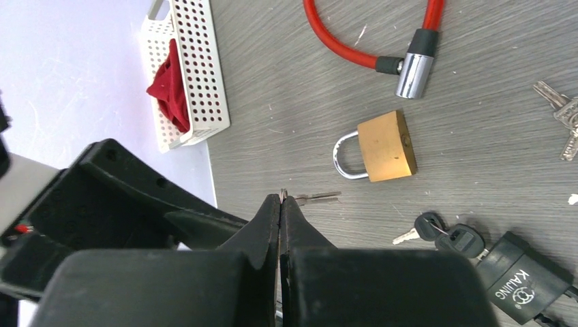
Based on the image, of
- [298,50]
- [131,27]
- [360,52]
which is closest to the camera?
[360,52]

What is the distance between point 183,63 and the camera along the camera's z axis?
0.52m

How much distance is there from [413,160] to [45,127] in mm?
647

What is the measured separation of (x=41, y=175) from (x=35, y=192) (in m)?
0.01

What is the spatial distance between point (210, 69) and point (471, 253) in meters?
0.50

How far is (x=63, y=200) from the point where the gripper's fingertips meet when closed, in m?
0.11

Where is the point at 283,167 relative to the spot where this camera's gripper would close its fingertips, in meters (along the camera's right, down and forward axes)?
(0.000, -0.018, 0.315)

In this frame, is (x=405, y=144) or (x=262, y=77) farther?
(x=262, y=77)

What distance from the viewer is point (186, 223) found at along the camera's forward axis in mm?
180

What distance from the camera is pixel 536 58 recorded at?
21.6cm

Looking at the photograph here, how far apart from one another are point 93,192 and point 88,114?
0.55 metres

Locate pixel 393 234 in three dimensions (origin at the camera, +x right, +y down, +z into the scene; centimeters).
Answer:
(12.0, 7.4, 32.7)

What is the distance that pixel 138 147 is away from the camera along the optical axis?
26.08 inches

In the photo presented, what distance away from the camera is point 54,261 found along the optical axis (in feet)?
0.44

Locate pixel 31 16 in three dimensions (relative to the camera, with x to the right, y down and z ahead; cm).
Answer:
(-48.6, -28.8, 55.9)

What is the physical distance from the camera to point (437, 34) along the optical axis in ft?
0.84

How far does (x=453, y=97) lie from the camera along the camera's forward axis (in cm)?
26.3

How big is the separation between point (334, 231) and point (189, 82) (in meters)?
0.36

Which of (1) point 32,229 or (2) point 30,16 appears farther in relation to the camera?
(2) point 30,16

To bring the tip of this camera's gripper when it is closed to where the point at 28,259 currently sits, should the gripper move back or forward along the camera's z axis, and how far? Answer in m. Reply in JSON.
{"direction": "back", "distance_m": 0.023}

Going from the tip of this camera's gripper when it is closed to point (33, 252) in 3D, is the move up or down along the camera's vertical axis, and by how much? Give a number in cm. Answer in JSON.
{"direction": "down", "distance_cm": 1.9}

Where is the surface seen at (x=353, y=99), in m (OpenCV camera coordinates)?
(0.080, -0.080, 0.346)

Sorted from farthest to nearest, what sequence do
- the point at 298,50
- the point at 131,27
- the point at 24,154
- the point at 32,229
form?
the point at 131,27 → the point at 24,154 → the point at 298,50 → the point at 32,229

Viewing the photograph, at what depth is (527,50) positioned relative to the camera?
8.63 inches

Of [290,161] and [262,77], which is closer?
[290,161]

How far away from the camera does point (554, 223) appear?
0.22 meters

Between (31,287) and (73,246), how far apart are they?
1.13 inches
